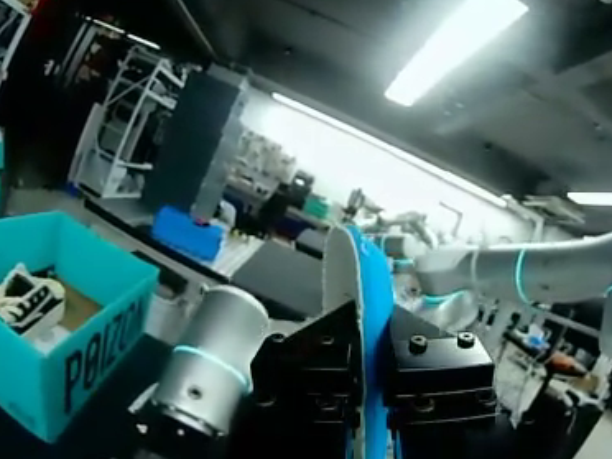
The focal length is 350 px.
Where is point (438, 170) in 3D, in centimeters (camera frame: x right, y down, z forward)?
(180.6, -79.6, 446.6)

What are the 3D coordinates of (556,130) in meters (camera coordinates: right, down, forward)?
(2.553, -0.963, 2.782)

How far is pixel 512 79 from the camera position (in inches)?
94.25

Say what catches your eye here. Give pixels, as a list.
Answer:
- insole (369, 273)
- teal box (17, 339)

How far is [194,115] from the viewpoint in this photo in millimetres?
1706

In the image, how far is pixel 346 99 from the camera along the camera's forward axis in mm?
4260

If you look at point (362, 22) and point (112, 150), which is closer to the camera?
point (362, 22)

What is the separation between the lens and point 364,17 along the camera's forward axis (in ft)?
8.681

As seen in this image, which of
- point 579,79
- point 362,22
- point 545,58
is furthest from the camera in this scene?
point 362,22

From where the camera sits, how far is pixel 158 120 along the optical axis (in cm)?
368.8

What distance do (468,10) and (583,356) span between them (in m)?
2.605

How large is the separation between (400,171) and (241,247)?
3.194 meters

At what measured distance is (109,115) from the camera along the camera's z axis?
11.369 ft

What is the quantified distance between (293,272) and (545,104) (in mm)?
2697

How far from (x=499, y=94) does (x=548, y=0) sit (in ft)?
3.936

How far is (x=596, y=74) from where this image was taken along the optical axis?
158.3 cm

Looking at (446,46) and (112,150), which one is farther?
(112,150)

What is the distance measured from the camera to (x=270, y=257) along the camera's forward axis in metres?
2.011
